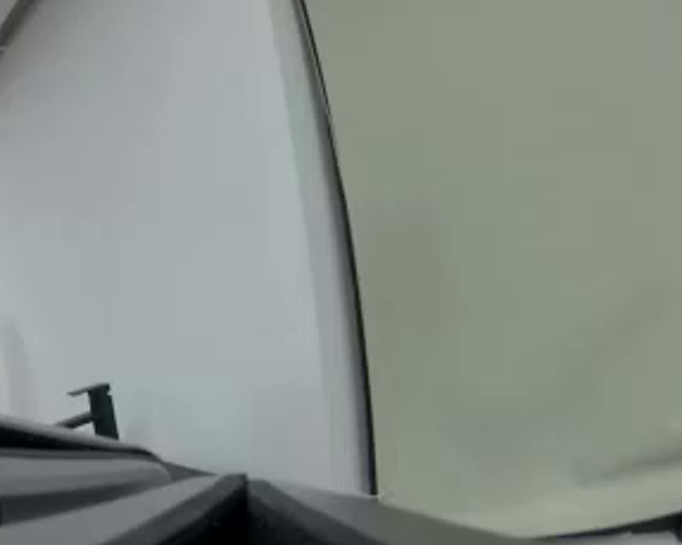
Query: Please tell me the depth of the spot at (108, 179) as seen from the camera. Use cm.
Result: 79.7 centimetres, roughly.
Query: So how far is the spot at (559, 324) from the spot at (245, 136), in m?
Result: Around 0.644 metres, point to point.
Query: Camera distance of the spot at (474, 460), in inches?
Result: Roughly 24.9 inches from the viewpoint.
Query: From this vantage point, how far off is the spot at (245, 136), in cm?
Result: Somewhere near 64.2 centimetres.
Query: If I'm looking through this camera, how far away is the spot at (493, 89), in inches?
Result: About 24.4 inches.
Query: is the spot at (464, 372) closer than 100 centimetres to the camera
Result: yep
